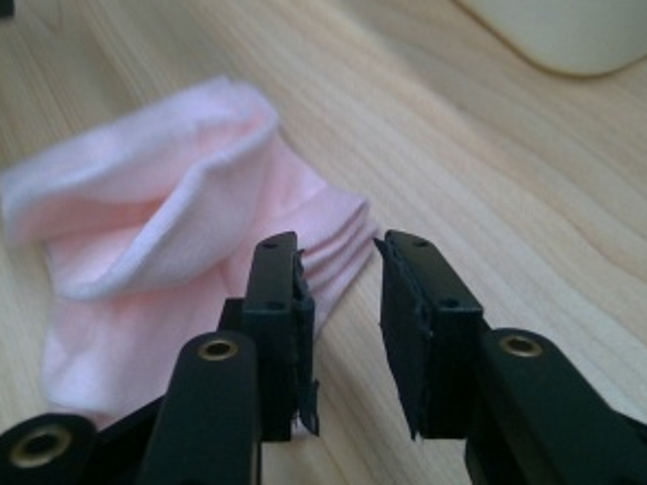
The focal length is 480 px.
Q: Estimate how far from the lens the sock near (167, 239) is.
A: 0.104 m, roughly.
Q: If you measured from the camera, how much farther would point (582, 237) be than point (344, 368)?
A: It's 0.020 m farther away.
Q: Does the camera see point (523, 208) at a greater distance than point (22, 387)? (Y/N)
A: Y.
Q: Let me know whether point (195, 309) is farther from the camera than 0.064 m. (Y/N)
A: Y.
